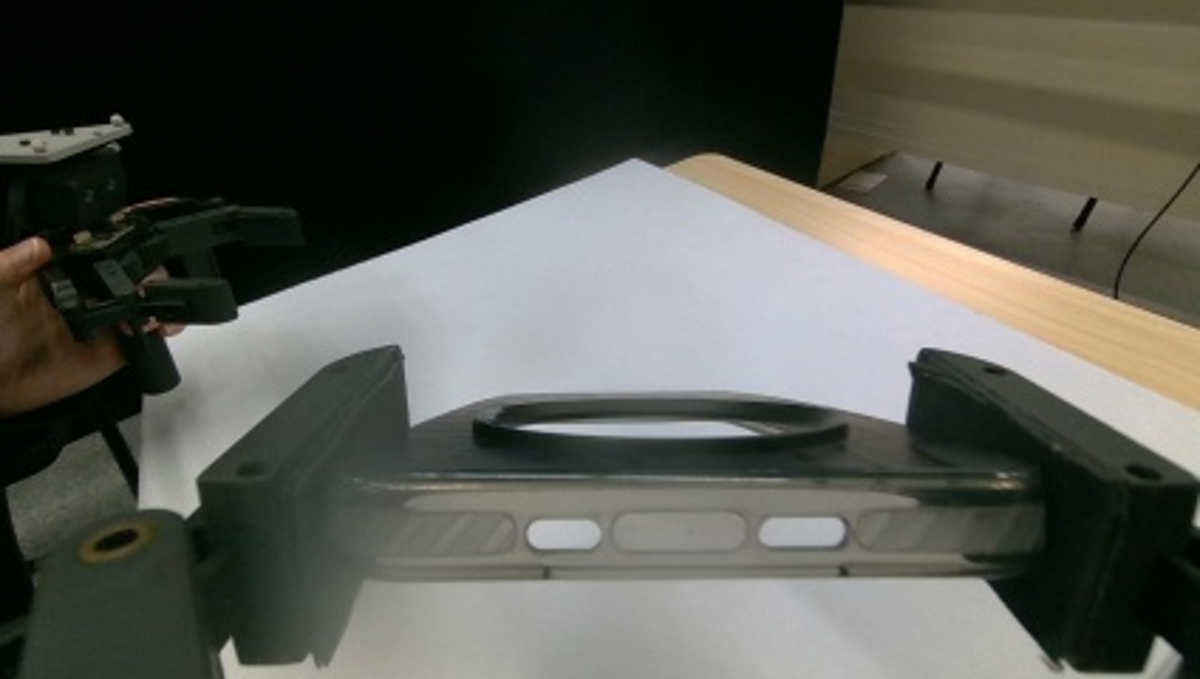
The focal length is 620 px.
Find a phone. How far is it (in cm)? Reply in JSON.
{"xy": [666, 516], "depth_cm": 6.9}
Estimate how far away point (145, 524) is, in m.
0.063
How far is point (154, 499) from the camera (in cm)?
37.2
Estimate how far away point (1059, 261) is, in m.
1.555
